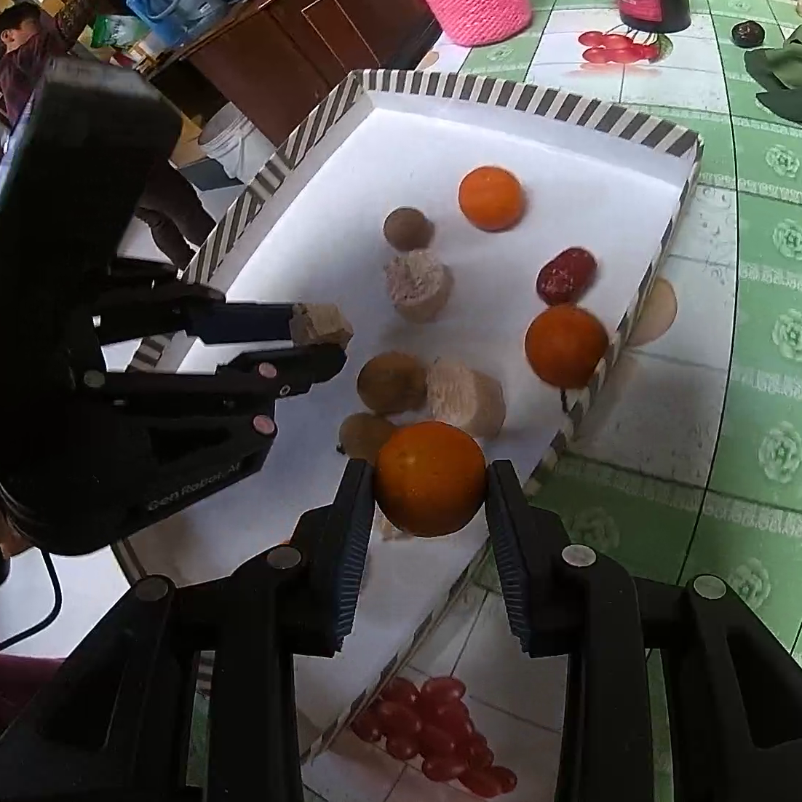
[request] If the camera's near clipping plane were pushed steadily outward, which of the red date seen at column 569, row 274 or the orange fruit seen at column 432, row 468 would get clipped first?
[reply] The orange fruit
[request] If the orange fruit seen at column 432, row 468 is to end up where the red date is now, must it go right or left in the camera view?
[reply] Right
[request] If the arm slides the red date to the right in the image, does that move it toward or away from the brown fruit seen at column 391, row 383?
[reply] Away from
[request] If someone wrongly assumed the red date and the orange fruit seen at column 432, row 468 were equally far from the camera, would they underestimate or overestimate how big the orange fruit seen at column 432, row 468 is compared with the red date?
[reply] Overestimate
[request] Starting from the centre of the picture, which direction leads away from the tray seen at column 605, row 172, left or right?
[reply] Left
